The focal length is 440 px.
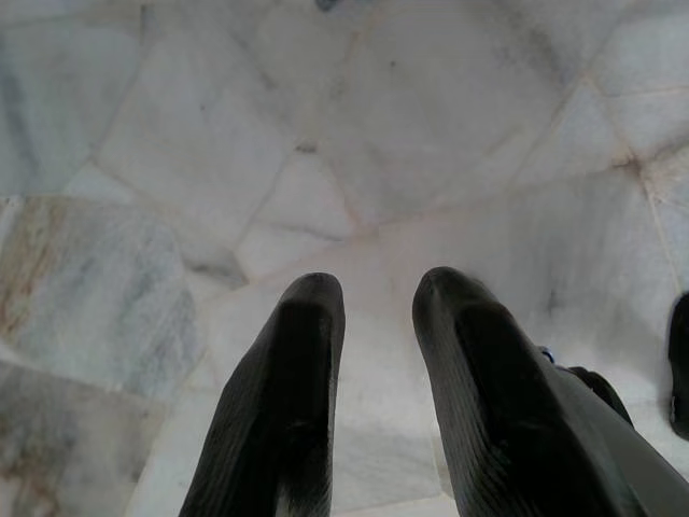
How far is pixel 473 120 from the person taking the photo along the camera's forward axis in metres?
0.646

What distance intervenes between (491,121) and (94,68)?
2.460 feet

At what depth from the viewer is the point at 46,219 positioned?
846mm

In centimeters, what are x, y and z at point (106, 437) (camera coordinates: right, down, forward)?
(-45.2, 33.3, 80.6)

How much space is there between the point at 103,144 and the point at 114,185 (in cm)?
8.7

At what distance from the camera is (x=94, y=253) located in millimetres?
813

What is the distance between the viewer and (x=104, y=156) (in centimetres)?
82.5

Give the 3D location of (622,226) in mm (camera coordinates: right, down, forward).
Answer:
(383, -44, 609)

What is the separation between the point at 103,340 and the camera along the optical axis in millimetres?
801

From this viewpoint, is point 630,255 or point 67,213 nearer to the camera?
point 630,255

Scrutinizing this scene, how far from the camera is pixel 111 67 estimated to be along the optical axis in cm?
83.3

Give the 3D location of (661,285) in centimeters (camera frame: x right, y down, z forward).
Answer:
(43.1, 3.8, 60.2)

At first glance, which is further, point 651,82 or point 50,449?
point 50,449

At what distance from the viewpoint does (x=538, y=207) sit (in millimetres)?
628

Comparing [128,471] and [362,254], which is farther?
[128,471]

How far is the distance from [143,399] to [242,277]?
0.973 feet

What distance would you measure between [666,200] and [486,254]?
25.3 centimetres

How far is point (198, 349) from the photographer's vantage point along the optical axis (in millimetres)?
748

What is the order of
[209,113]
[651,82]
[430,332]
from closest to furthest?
[430,332]
[651,82]
[209,113]

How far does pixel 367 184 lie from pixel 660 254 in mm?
423

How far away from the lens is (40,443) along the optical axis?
846 mm

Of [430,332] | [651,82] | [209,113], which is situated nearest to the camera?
[430,332]

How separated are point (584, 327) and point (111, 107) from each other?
0.902m
